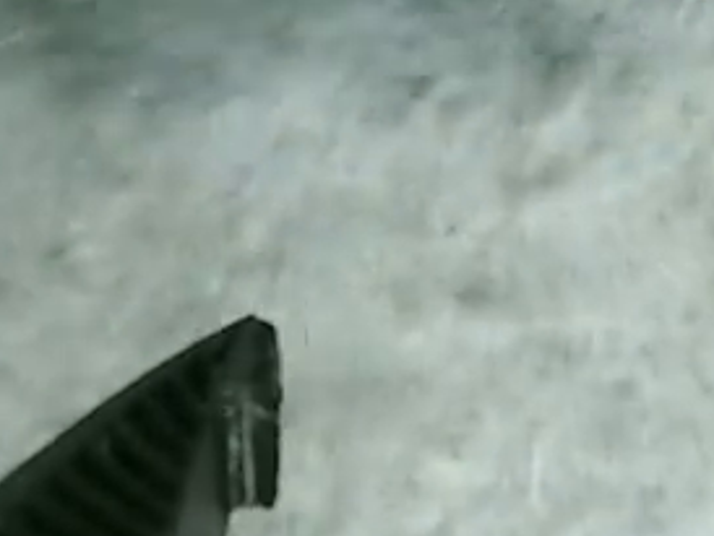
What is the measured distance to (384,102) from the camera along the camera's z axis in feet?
0.516

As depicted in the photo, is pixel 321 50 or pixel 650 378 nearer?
pixel 321 50

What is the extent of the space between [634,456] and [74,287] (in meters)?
0.087

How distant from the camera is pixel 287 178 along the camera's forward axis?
162mm

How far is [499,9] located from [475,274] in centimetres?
3.9

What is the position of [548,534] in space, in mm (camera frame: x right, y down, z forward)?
(29, 41, 185)

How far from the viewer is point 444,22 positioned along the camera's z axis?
0.152 meters

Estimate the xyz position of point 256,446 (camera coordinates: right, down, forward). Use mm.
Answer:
(-10, 17, 116)

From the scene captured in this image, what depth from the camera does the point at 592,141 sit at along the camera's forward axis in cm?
15.9

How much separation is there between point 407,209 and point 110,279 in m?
0.044

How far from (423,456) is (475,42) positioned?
0.210ft

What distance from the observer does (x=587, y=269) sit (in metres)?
0.168

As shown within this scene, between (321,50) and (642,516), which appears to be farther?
(642,516)

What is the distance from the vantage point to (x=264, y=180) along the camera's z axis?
16.2 cm

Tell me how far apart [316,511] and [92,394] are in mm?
38

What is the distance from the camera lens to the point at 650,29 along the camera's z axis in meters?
0.153

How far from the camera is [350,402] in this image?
0.579 feet

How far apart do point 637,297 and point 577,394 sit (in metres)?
0.018

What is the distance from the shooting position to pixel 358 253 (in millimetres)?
167

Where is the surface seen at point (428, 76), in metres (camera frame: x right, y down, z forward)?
(0.010, -0.026, 0.156)
